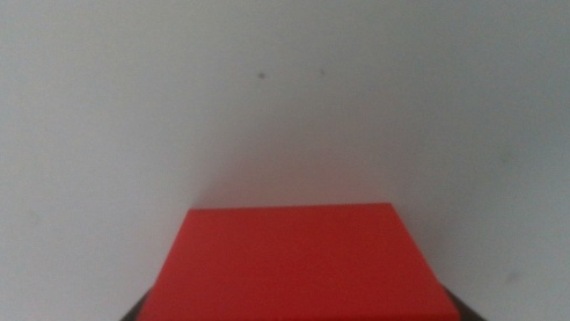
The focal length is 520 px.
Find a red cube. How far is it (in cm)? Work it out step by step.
Pixel: (299, 311)
Edges: (145, 301), (450, 301)
Span in pixels = 450 - 145 = 305 px
True span ≈ 5.1 cm
Depth = focal length · true span / span in pixels = 520 · 5.1 / 305 = 8.7 cm
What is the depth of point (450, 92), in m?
0.128
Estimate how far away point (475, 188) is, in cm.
13.5
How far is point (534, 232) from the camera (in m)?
0.138
